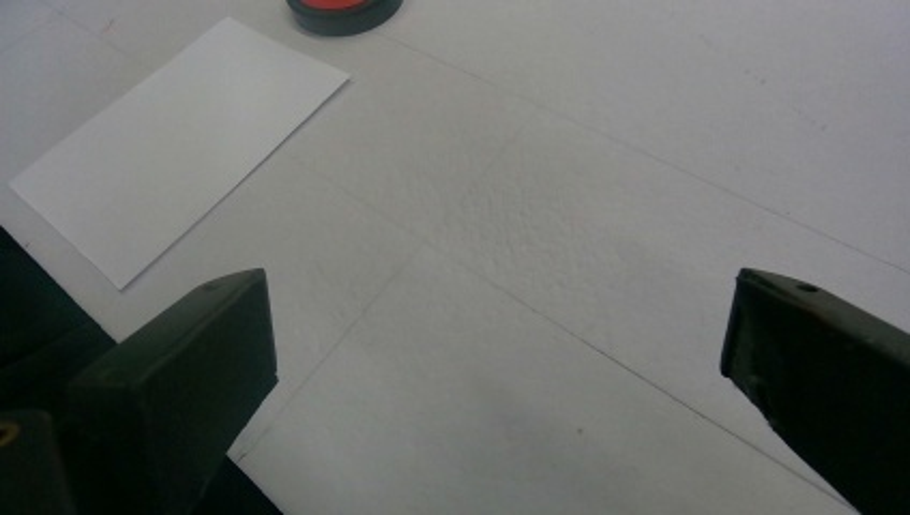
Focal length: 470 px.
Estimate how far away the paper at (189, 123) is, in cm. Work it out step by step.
Actual span ≈ 14.7 cm
Edges: (65, 237), (278, 43)
Span in pixels = √((278 − 65)² + (237 − 43)²) = 288 px
Distance = focal length × actual span ÷ span in pixels = 470 × 14.7 ÷ 288 = 24.0 cm
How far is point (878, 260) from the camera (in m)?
0.18
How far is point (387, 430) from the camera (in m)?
0.16
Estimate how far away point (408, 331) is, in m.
0.18
